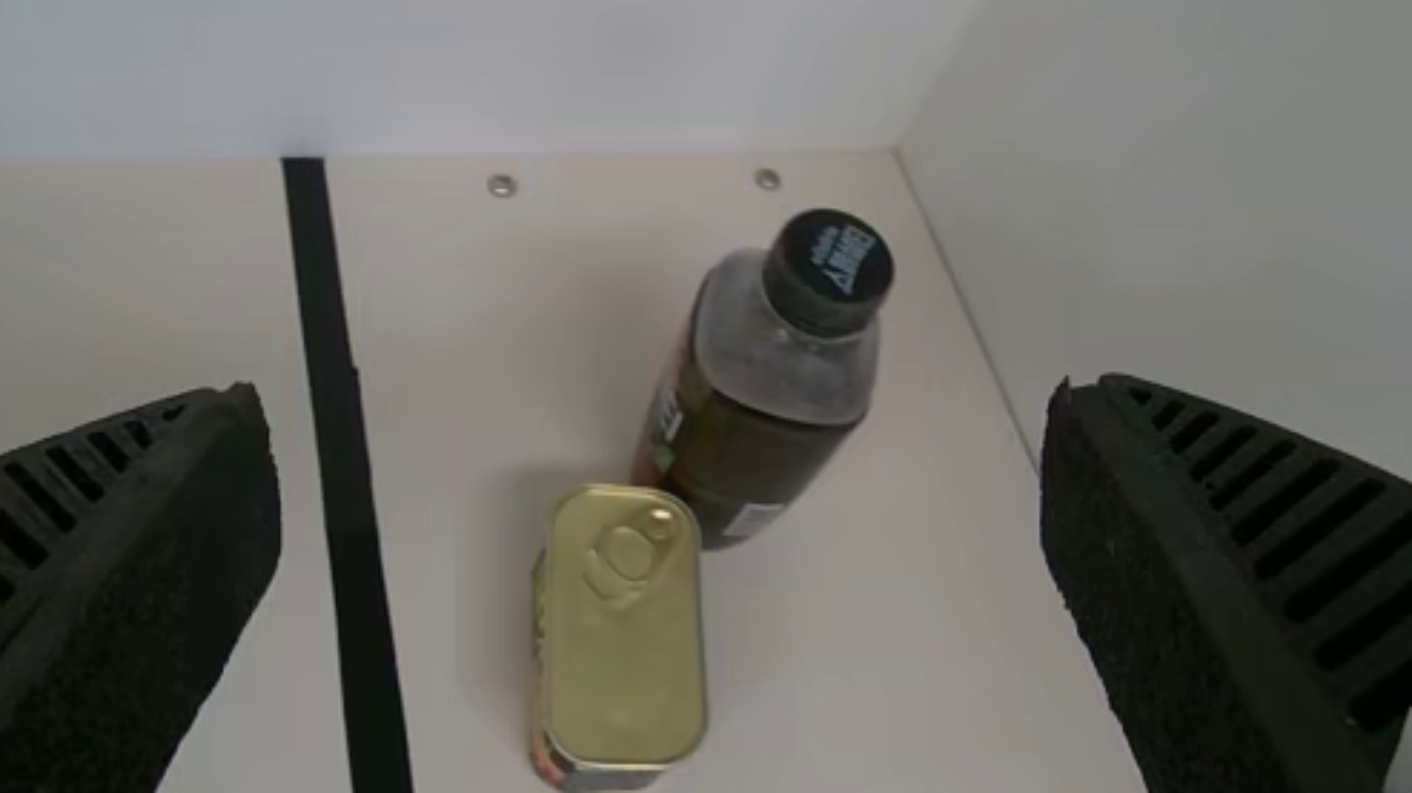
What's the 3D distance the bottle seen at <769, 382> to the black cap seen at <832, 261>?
4.5 centimeters
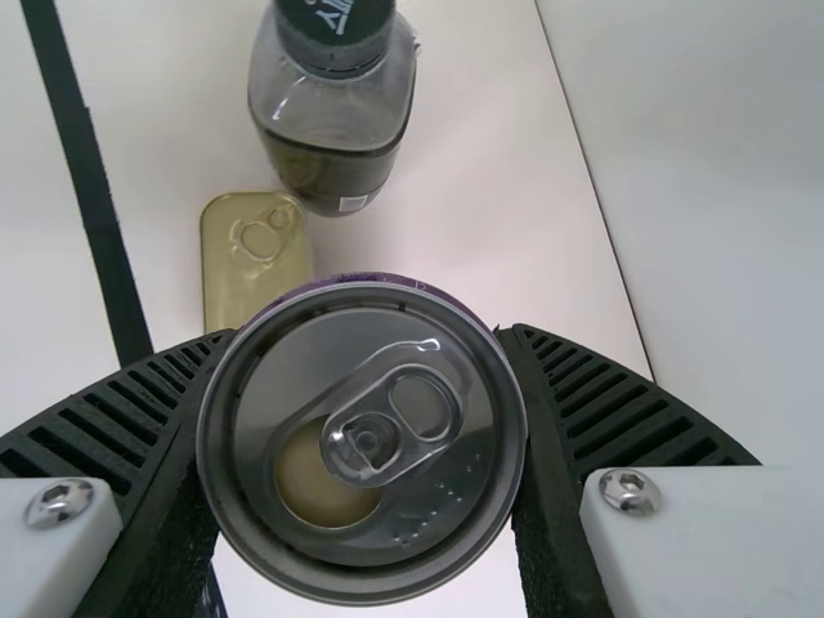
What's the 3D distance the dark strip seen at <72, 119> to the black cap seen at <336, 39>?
22.9 centimeters
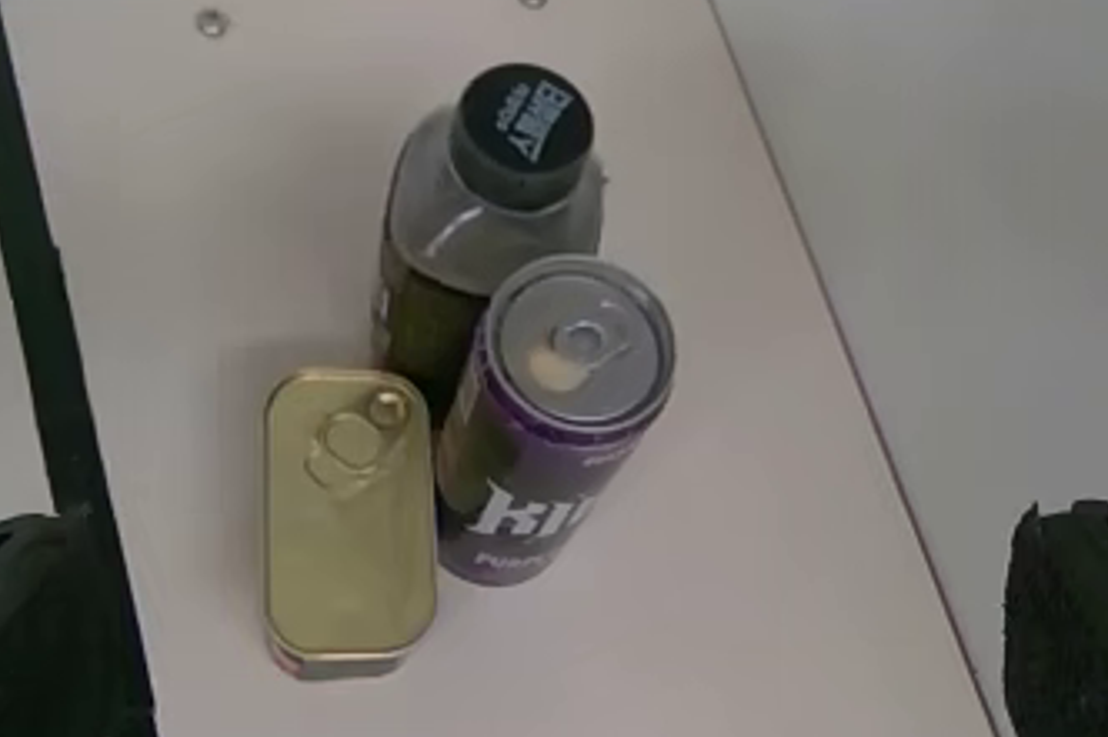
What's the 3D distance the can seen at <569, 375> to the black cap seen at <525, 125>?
7.3 centimeters
